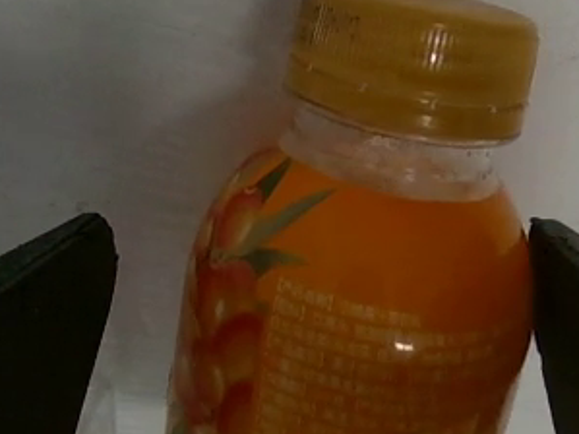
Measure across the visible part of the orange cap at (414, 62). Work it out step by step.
True size ≈ 3.9 cm
Endpoints: (294, 38), (529, 85)
Size in the image = √((529 − 294)² + (85 − 38)²) = 240 px
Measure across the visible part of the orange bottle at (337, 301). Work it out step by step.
True size ≈ 5.8 cm
Endpoints: (186, 283), (530, 324)
Size in the image = √((530 − 186)² + (324 − 283)²) = 346 px
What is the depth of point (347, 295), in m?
0.110
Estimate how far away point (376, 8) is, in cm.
11.3
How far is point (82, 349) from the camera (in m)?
0.134
